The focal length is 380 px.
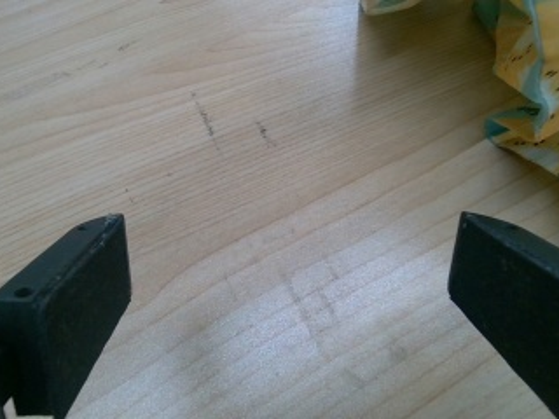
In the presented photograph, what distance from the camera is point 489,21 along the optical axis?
0.19 meters

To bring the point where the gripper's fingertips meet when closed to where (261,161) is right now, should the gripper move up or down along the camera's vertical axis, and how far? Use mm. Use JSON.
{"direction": "up", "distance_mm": 28}

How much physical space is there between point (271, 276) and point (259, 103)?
0.274 ft

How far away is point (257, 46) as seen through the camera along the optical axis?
0.640 feet

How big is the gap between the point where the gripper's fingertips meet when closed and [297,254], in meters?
0.03

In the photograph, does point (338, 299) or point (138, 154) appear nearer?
point (338, 299)

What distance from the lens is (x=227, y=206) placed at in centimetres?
15.1

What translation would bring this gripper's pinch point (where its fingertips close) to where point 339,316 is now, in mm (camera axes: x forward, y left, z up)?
(14, -20, -28)

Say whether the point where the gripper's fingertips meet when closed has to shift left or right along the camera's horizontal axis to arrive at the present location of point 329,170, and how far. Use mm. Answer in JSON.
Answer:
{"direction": "right", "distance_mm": 20}

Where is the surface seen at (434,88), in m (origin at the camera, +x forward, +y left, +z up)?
(0.175, -0.069, 0.054)

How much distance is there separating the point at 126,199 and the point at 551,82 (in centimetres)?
16.3

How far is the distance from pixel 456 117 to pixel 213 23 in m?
0.13

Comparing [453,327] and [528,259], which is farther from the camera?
[453,327]

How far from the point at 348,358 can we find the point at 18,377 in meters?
0.09

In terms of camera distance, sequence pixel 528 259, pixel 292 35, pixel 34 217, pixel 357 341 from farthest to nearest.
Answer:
pixel 292 35 > pixel 34 217 > pixel 357 341 > pixel 528 259

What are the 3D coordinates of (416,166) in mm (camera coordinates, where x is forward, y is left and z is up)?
(155, -54, 17)

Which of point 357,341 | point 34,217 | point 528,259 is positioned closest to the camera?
point 528,259

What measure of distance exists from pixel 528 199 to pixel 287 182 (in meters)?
0.09

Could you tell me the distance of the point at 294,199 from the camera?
0.15 m

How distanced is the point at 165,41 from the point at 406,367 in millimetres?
192

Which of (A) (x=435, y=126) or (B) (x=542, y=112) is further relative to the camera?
(A) (x=435, y=126)

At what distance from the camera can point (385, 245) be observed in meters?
0.14

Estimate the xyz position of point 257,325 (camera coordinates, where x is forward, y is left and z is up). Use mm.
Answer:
(128, 8, -39)

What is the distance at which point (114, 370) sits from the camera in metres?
0.12

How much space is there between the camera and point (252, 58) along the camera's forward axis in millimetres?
191

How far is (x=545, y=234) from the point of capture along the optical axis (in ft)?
0.46

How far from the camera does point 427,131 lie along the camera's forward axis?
6.44 inches
